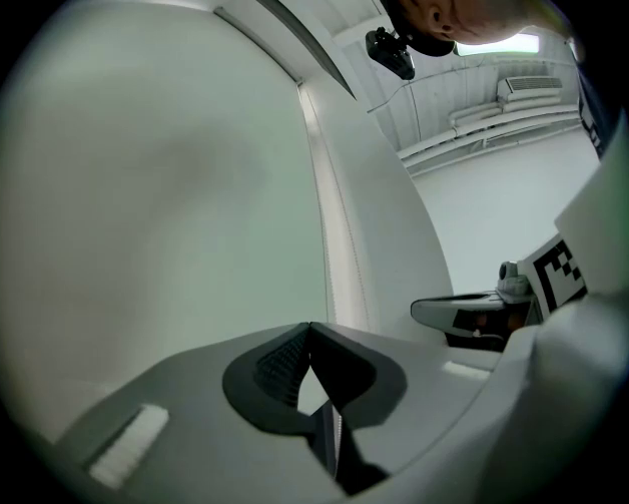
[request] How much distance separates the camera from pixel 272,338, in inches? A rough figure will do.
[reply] 3 inches
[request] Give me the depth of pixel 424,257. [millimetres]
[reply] 213 millimetres
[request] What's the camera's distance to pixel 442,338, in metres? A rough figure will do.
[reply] 0.17 metres
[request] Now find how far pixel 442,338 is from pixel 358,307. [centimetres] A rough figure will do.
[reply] 15 centimetres
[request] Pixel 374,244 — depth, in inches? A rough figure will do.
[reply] 11 inches
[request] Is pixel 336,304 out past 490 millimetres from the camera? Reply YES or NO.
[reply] NO
